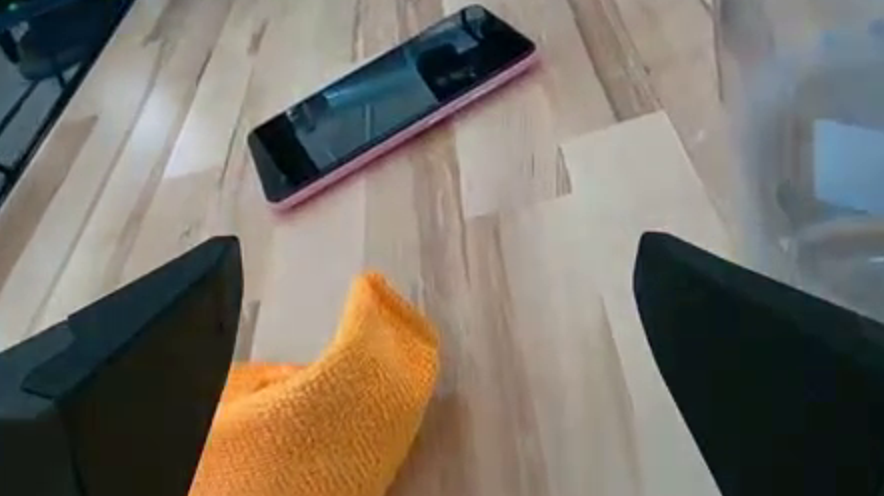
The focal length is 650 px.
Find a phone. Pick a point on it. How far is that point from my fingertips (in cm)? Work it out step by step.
Where the fingertips would meet: at (447, 266), depth ~ 10.9 cm
Phone: at (471, 53), depth ~ 34.8 cm
Ahead = object depth - fingertip depth = 34.8 - 10.9 = 23.9 cm
Right of the fingertips ~ 3.6 cm
Down from the fingertips ~ -7.4 cm
Total distance = sqrt(ahead**2 + right**2 + down**2) = sqrt(23.9**2 + 3.6**2 + (-7.4)**2) = 25.3 cm
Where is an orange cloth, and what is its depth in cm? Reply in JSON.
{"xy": [315, 427], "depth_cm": 18.0}
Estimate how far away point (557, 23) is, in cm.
35.0
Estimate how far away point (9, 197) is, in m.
0.453
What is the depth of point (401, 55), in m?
0.373
